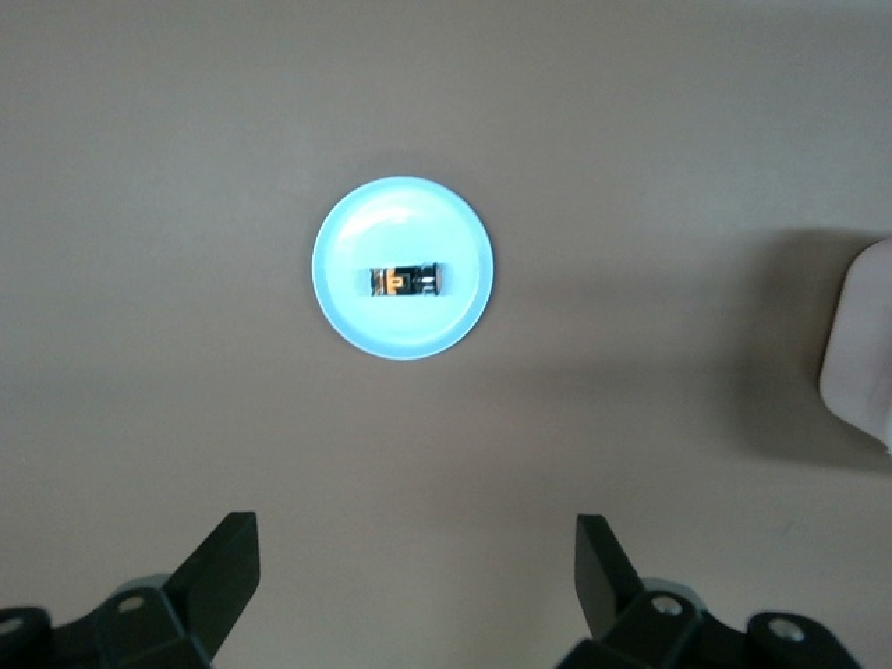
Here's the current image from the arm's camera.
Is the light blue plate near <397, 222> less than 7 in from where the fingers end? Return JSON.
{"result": false}
